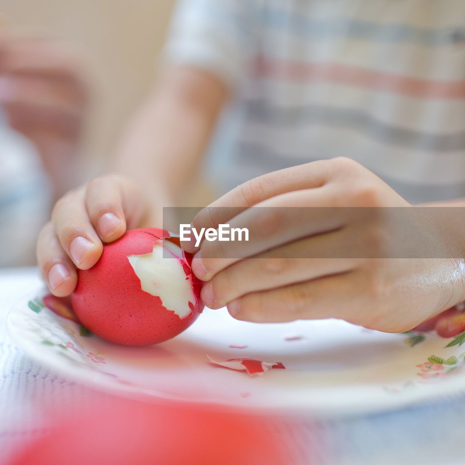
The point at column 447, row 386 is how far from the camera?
21.5 centimeters

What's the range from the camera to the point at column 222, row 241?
24.3 centimeters

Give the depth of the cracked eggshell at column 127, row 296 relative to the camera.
25.7 centimeters

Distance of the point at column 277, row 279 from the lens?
24.4 centimeters

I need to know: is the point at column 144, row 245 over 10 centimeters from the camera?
yes

